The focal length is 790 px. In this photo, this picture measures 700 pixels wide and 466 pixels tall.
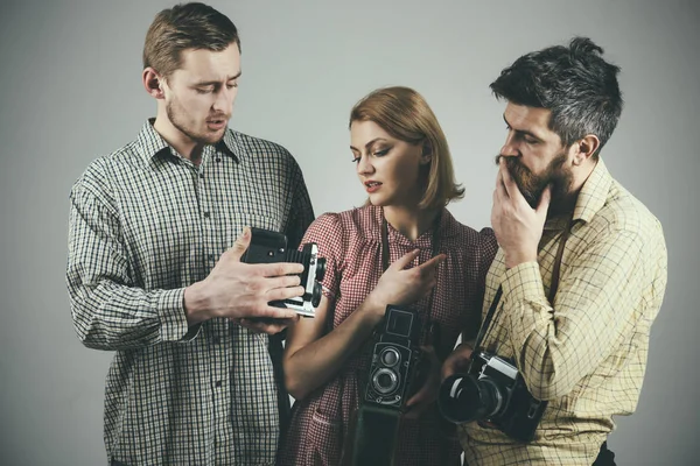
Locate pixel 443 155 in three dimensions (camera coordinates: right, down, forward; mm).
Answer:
(249, -205, 2102)

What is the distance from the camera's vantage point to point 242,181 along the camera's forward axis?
6.89ft

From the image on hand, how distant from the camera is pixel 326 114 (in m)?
2.76

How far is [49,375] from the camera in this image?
9.62 feet

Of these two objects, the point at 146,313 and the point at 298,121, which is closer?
the point at 146,313

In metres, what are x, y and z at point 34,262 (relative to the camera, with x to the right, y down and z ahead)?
(-1.14, 0.11, 2.87)

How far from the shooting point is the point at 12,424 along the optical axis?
295cm

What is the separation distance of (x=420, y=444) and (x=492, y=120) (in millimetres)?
1218

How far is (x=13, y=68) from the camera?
2820mm

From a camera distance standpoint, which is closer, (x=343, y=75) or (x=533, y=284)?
(x=533, y=284)

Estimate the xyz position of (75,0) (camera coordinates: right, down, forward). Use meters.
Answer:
(-0.96, -0.81, 2.78)

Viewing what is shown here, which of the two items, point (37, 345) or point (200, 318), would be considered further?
point (37, 345)

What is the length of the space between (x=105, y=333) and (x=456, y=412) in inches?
33.3

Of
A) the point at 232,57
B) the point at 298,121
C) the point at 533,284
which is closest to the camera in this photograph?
the point at 533,284

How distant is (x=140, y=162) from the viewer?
6.63ft

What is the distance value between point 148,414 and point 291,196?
0.68m

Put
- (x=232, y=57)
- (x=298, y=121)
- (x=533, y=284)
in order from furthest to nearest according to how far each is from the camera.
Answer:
1. (x=298, y=121)
2. (x=232, y=57)
3. (x=533, y=284)

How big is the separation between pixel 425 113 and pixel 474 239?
1.19 feet

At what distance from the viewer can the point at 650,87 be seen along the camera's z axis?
2852mm

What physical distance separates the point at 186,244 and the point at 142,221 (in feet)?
0.39

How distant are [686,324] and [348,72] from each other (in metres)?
1.58

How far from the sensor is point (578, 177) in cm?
180

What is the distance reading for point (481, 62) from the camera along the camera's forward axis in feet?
9.07
